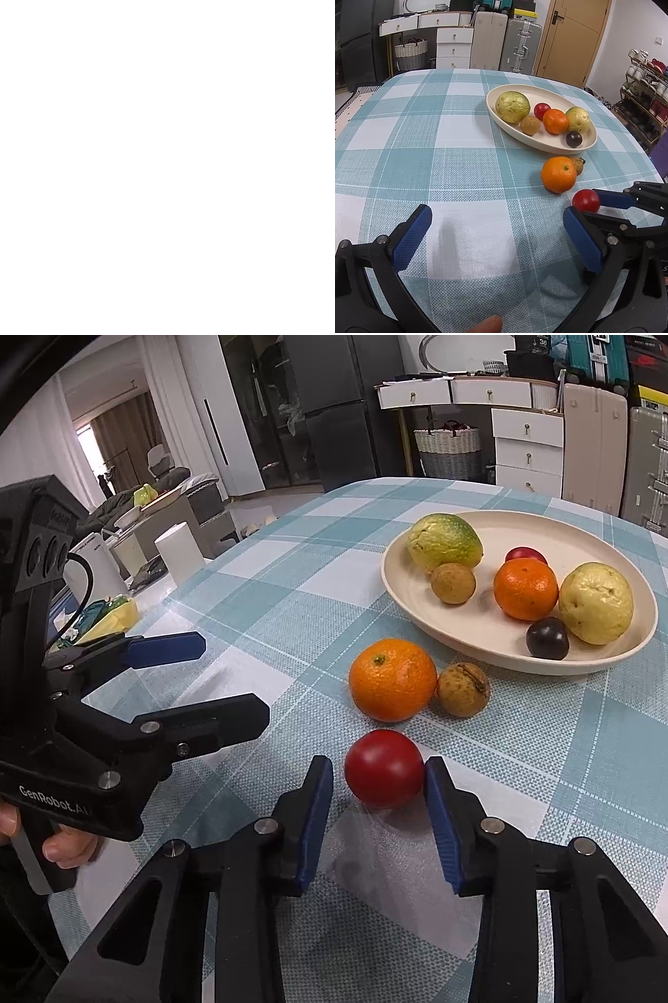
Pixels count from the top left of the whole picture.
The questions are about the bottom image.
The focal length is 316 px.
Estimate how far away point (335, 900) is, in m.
0.111
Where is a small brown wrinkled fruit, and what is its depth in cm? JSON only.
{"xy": [463, 689], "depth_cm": 14.0}
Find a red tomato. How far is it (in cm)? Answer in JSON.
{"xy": [385, 767], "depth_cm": 11.4}
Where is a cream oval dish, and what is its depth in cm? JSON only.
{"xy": [569, 545], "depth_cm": 23.1}
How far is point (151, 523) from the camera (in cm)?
82.0
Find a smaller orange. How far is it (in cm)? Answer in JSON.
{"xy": [525, 589], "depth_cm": 16.7}
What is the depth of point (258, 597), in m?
0.273
